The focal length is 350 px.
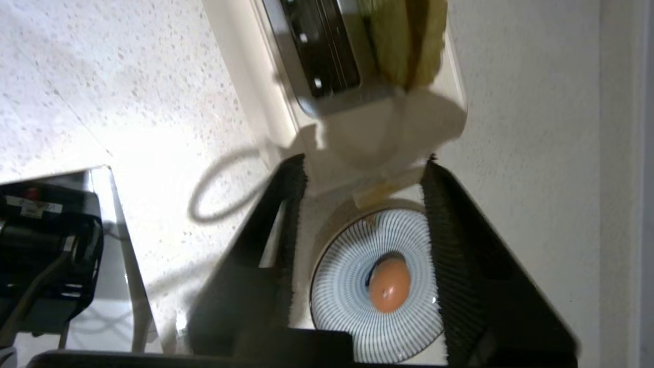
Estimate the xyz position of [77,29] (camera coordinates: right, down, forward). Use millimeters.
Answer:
(-207, -128, 288)

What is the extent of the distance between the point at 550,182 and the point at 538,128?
0.255ft

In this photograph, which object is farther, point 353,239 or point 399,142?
point 353,239

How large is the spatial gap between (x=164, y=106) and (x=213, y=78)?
50 mm

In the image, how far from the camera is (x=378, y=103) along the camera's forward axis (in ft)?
0.643

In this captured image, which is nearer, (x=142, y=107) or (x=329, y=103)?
(x=329, y=103)

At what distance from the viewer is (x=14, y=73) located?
28.1cm

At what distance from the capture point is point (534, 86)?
44.1 centimetres

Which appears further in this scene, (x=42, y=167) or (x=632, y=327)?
(x=632, y=327)

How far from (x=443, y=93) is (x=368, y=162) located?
0.201ft

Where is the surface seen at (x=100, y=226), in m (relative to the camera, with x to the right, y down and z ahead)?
(-0.608, 0.116, 0.931)

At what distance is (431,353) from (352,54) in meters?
0.382

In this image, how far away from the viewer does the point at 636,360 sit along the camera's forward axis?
50.9 centimetres

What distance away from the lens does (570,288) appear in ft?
1.633

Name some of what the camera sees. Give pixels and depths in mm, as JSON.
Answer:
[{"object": "striped blue-and-white dish", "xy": [378, 284], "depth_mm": 372}]

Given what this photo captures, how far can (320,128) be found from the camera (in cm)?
18.8

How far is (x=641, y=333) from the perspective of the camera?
0.499m

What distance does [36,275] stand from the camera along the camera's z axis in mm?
860
